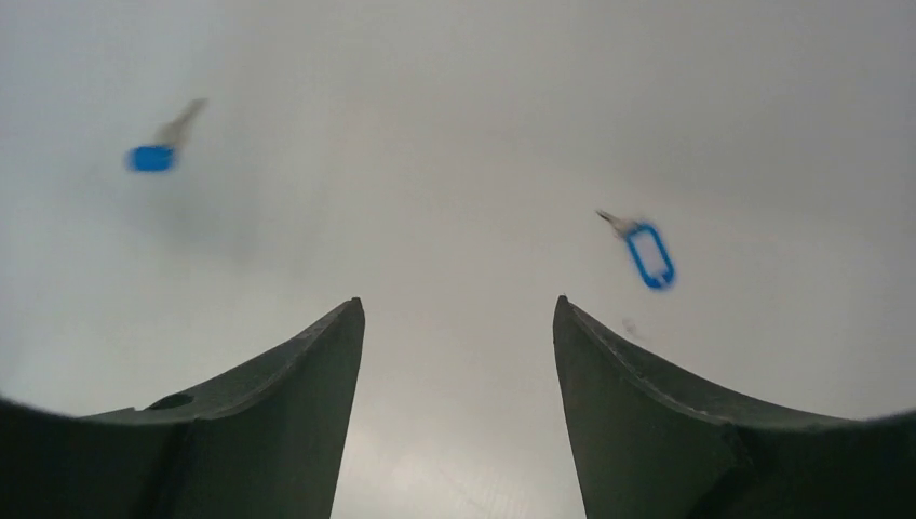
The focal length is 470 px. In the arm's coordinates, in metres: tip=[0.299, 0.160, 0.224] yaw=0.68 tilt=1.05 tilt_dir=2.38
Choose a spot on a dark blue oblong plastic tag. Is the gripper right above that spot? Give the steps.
Dark blue oblong plastic tag: at (647, 248)
Where the gripper would land: (514, 321)
Offset right in the image ~ 0.097 m
Offset up in the image ~ 0.054 m
Image right, in the arm's axes = (cos(yaw), sin(yaw)) = (cos(0.68), sin(0.68)) = (0.778, 0.629)
Image up, in the arm's axes = (-sin(yaw), cos(yaw)) = (-0.629, 0.778)
Move = offset right * image right + offset up * image up = 0.097 * (0.778, 0.629) + 0.054 * (-0.629, 0.778) = (0.042, 0.103) m
Target = tip + move = (0.299, 0.160) + (0.042, 0.103) = (0.341, 0.263) m
Distance to move = sqrt(0.042**2 + 0.103**2) = 0.111 m
Lined up (within 0.02 m)? 0.111 >= 0.02, so no
